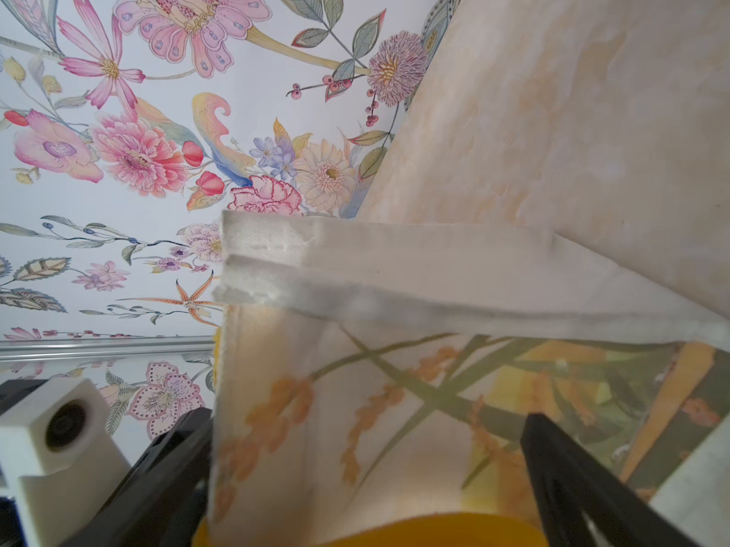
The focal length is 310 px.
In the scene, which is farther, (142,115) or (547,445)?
(142,115)

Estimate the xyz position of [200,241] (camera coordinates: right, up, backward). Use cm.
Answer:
(-30.2, 5.6, -58.0)

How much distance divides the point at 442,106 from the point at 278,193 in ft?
0.995

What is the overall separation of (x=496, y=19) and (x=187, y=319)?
2.589ft

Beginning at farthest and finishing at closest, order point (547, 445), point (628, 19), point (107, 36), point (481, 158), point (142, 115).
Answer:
point (142, 115)
point (107, 36)
point (481, 158)
point (628, 19)
point (547, 445)

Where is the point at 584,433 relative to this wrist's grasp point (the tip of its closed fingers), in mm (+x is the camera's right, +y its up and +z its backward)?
(91, -17, -34)

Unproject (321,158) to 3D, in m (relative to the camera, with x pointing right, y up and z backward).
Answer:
(-0.071, 0.177, -0.501)

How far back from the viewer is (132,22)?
0.333 metres

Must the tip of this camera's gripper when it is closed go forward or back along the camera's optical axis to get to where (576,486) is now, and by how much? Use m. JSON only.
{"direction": "back", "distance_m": 0.024}

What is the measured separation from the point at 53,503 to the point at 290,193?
1.478ft

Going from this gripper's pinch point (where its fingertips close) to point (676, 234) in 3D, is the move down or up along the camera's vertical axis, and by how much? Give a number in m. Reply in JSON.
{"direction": "up", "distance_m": 0.068}

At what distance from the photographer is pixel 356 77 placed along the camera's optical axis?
41.8cm

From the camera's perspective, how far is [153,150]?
437 millimetres

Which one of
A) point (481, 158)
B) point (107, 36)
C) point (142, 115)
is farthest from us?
point (142, 115)

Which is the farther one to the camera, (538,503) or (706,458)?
(706,458)

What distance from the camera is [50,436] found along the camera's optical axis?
0.151m

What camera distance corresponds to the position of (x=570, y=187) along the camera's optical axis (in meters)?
0.222

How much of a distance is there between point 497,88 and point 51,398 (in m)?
0.384

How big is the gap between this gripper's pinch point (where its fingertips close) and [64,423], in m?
0.163

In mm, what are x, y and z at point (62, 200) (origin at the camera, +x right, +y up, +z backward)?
(-443, 100, -465)

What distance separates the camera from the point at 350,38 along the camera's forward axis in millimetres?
382

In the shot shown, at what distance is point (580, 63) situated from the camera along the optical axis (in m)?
0.220

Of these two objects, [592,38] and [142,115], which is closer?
[592,38]

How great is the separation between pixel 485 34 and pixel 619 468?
36.2cm

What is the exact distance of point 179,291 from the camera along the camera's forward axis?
66.7cm

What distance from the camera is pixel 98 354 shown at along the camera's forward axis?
0.732 metres

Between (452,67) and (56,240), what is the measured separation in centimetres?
64.8
